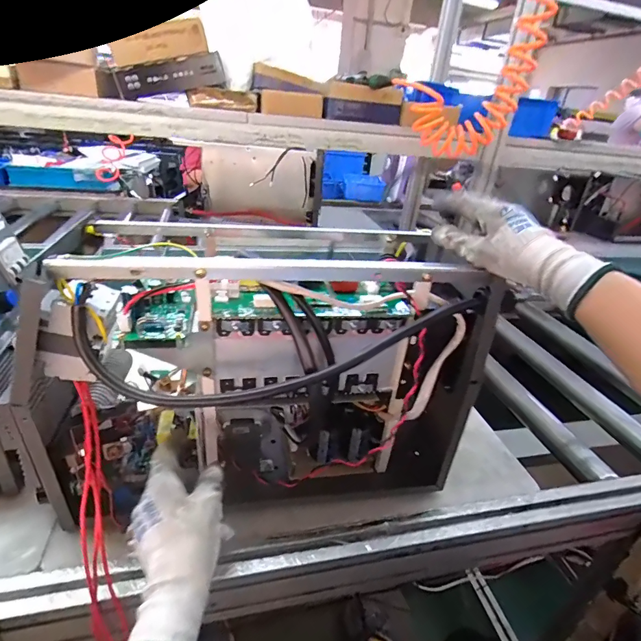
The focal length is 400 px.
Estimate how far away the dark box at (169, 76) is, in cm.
77.0
